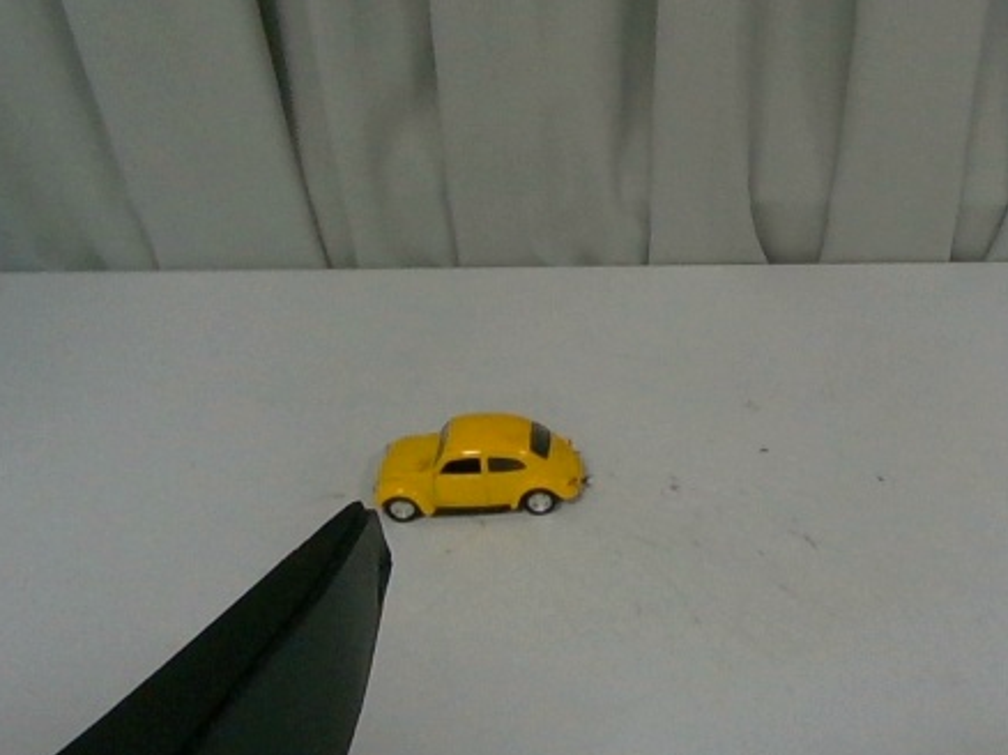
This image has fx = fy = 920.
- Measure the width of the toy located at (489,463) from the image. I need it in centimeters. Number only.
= 4.6
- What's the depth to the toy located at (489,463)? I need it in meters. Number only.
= 0.434
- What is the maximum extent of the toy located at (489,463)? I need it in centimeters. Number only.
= 9.7
